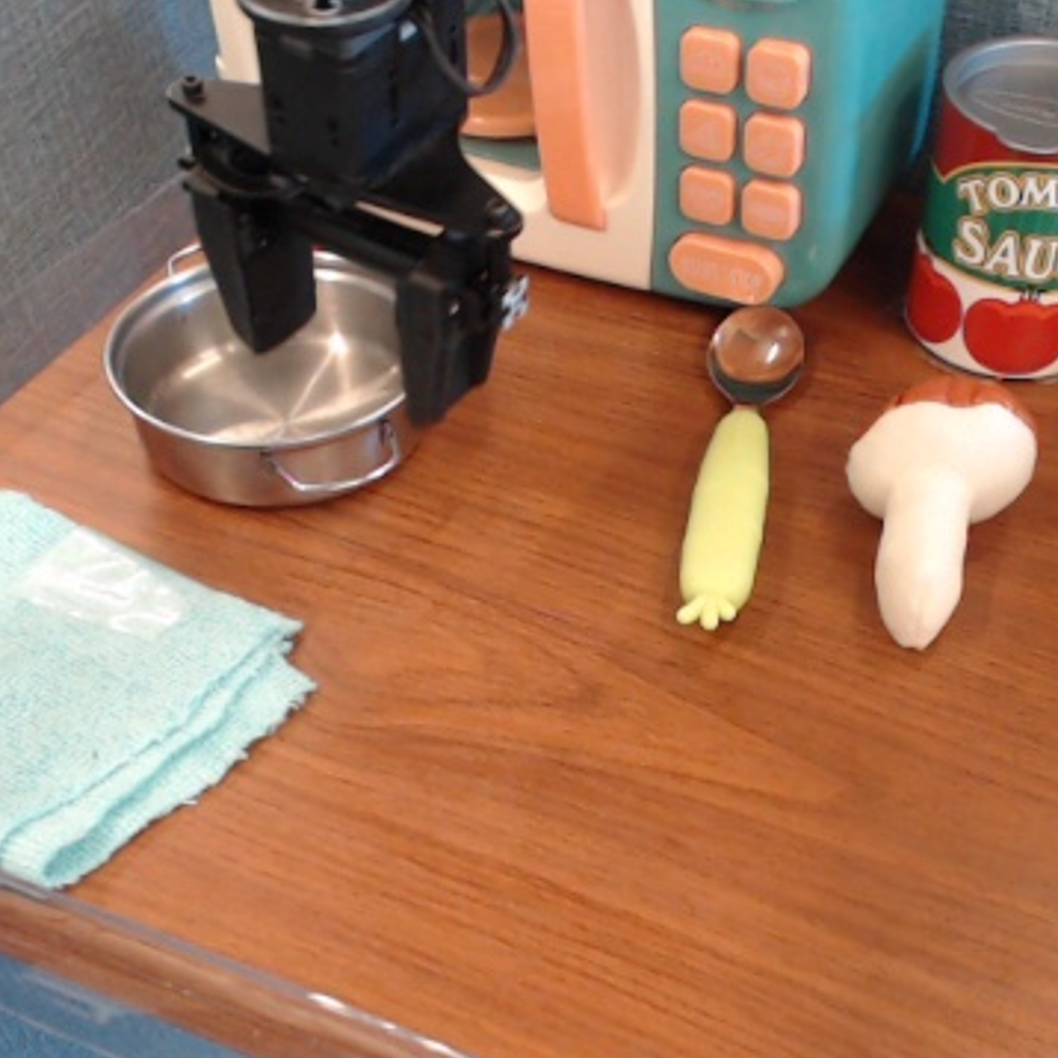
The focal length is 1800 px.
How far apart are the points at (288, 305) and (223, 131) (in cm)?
5.8
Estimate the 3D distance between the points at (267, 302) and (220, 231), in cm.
2.8
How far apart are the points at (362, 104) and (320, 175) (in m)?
0.023
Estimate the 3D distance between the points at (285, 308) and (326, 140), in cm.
7.8
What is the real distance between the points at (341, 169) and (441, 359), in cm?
5.0
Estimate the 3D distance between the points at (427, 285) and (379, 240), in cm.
2.5
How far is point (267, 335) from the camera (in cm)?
49.1
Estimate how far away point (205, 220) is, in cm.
46.2
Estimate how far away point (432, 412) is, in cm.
46.1
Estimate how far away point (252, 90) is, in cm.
45.7
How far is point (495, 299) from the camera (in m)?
0.435
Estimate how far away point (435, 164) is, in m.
0.438
